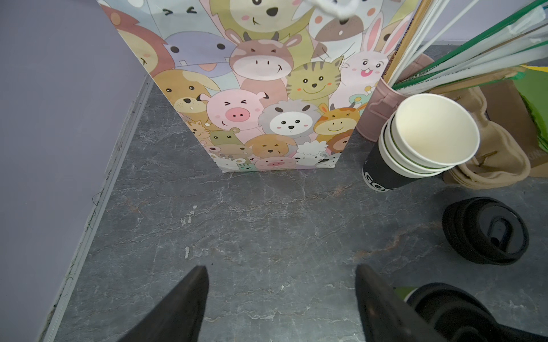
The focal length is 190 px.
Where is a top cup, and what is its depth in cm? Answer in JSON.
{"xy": [434, 128], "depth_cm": 24.1}
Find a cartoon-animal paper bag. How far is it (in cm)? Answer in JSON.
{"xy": [265, 71], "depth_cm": 17.3}
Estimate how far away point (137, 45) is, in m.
0.144
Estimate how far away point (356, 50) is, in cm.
15.9
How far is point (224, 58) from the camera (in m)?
0.157
